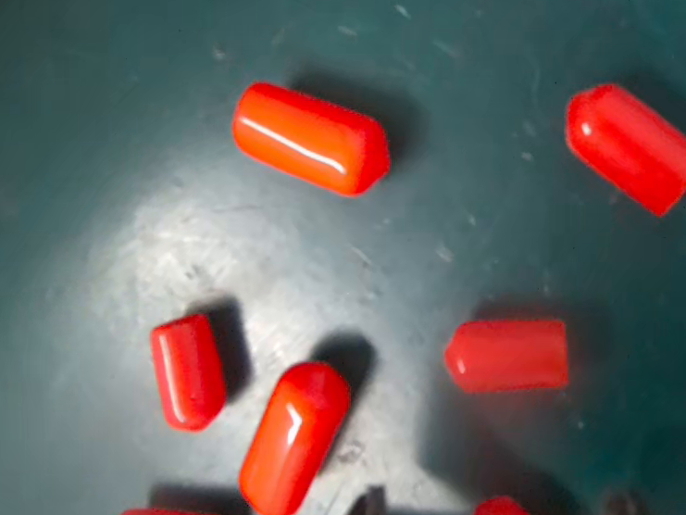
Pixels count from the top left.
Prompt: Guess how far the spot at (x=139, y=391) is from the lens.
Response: 13.3 centimeters

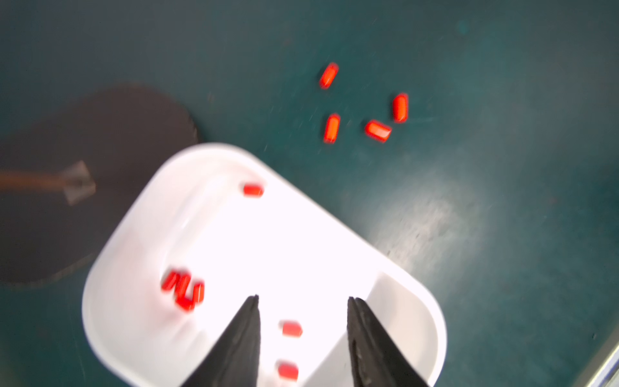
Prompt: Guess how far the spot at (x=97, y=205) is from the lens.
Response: 18.3 centimeters

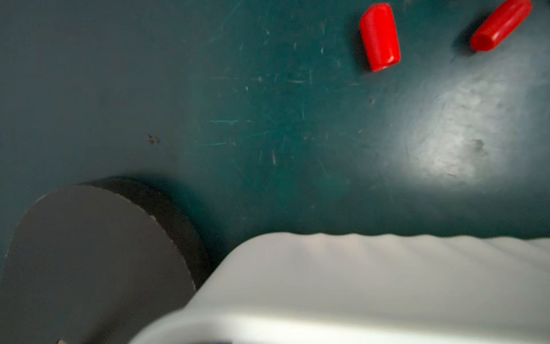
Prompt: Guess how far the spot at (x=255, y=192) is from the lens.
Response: 10.0 centimeters

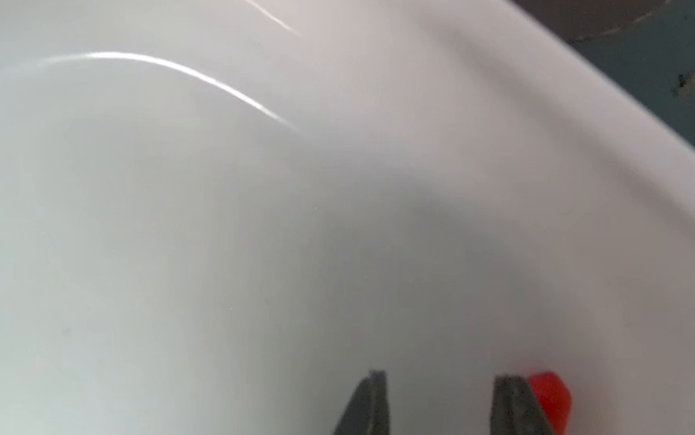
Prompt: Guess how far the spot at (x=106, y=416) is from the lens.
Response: 10.9 centimeters

